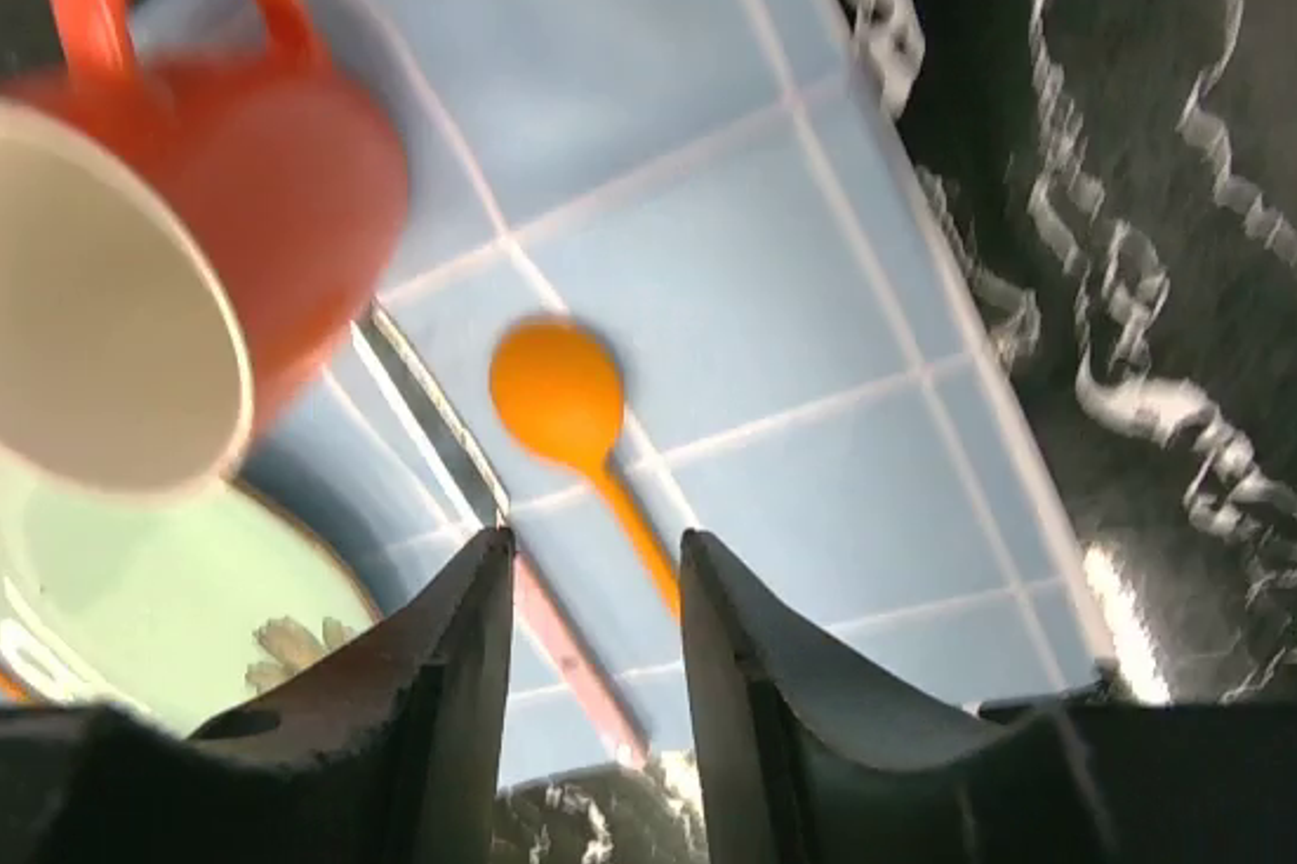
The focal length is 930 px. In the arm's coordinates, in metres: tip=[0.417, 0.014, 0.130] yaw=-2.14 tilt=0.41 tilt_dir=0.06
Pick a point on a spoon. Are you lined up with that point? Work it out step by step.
Spoon: pixel (556, 382)
Where the gripper would land: (707, 278)
Error right in the image ~ -0.041 m
Error up in the image ~ -0.033 m
Image right, in the arm's axes = (cos(yaw), sin(yaw)) = (cos(-2.14), sin(-2.14)) = (-0.539, -0.842)
Image up, in the arm's axes = (-sin(yaw), cos(yaw)) = (0.842, -0.539)
Move = error right * image right + error up * image up = -0.041 * (-0.539, -0.842) + (-0.033) * (0.842, -0.539) = (-0.006, 0.052) m
Goal = tip + move = (0.417, 0.014) + (-0.006, 0.052) = (0.411, 0.066) m
Length of the move = sqrt((-0.006)**2 + 0.052**2) = 0.052 m
Lined up (within 0.02 m)? 0.052 >= 0.02, so no
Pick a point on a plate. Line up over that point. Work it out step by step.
Plate: pixel (137, 606)
Where the gripper would land: (707, 278)
Error right in the image ~ -0.229 m
Error up in the image ~ -0.163 m
Image right, in the arm's axes = (cos(yaw), sin(yaw)) = (cos(-2.14), sin(-2.14)) = (-0.539, -0.842)
Image up, in the arm's axes = (-sin(yaw), cos(yaw)) = (0.842, -0.539)
Move = error right * image right + error up * image up = -0.229 * (-0.539, -0.842) + (-0.163) * (0.842, -0.539) = (-0.014, 0.281) m
Goal = tip + move = (0.417, 0.014) + (-0.014, 0.281) = (0.403, 0.295) m
Length of the move = sqrt((-0.014)**2 + 0.281**2) = 0.281 m
Lined up before the move (within 0.02 m)? 0.281 >= 0.02, so no
